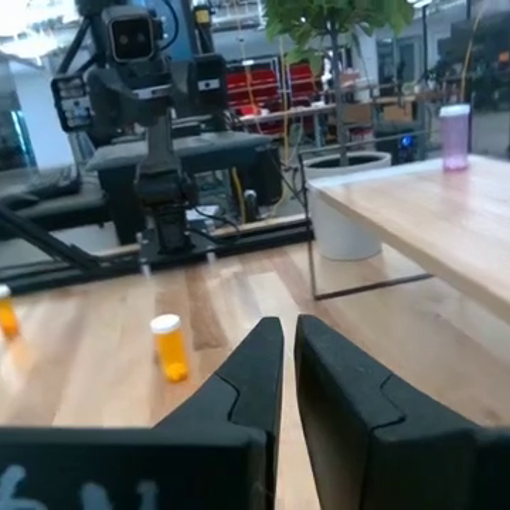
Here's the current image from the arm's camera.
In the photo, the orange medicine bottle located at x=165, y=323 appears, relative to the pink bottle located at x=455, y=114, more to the left.
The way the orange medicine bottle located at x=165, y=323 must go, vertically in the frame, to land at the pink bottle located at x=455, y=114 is up.
